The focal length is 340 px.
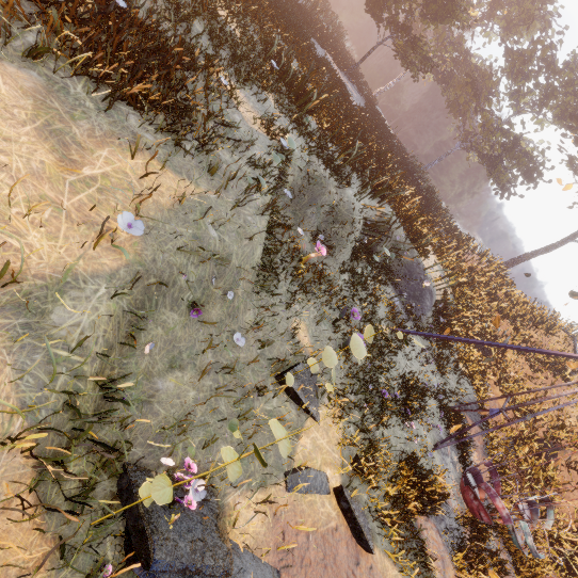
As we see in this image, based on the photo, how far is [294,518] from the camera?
4.69 metres

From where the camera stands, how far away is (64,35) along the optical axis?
4.07m

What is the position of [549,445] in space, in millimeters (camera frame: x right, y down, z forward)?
(12125, 7280, 15325)

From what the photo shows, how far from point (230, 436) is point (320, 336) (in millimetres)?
3527

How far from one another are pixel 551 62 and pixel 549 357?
2984cm

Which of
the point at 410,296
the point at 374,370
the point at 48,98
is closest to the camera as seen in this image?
the point at 48,98

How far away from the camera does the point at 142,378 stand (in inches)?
161

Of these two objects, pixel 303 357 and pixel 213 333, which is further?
pixel 303 357

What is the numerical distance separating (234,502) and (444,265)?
61.5 feet

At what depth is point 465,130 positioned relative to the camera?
143ft

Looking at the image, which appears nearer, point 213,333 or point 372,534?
point 213,333

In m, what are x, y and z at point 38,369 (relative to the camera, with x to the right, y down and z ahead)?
(-1.81, 0.59, 2.48)

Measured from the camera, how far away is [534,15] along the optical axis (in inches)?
1430

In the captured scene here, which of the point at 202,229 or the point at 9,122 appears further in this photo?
the point at 202,229

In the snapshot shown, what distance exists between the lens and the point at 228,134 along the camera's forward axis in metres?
6.48

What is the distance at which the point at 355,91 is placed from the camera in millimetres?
26974

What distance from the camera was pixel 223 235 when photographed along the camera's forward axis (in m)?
4.81

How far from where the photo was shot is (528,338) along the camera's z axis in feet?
68.4

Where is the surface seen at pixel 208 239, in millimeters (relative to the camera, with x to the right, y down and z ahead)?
(-1055, -642, 4543)

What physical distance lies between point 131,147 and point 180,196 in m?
0.82

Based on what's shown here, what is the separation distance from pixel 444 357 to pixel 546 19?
46.4 m

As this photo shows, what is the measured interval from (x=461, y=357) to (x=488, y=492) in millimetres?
7734

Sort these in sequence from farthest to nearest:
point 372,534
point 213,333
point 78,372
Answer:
point 372,534, point 213,333, point 78,372
